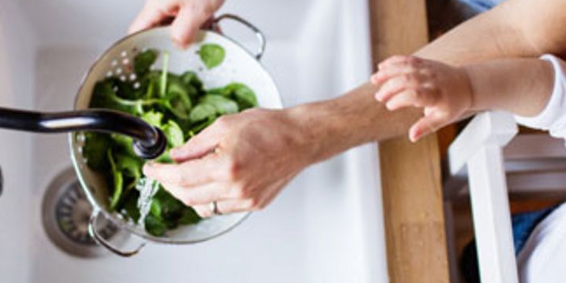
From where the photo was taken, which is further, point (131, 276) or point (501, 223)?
point (131, 276)

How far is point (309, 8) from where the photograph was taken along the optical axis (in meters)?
1.11

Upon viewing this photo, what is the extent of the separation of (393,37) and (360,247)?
28 cm

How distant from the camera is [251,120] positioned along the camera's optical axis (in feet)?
2.83

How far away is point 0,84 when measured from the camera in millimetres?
975

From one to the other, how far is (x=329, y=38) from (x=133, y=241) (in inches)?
15.6

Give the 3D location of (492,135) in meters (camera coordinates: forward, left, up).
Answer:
(0.88, -0.23, 0.01)

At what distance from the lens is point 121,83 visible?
0.96 metres

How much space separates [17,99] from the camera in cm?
105

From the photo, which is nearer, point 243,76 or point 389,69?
point 389,69

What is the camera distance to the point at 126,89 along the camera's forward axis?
966 millimetres

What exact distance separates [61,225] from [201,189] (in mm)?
330

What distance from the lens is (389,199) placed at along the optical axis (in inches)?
36.7

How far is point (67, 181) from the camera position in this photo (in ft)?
3.59

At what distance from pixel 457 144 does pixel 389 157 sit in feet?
0.35

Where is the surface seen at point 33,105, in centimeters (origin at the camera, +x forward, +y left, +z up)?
(110, 38, 5)

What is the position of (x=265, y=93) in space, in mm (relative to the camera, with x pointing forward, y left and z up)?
(966, 24, 61)

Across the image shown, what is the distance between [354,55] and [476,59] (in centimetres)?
15

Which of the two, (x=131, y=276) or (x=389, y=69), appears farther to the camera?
(x=131, y=276)

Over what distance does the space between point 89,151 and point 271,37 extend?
0.39 m

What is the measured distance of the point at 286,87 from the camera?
1179 millimetres
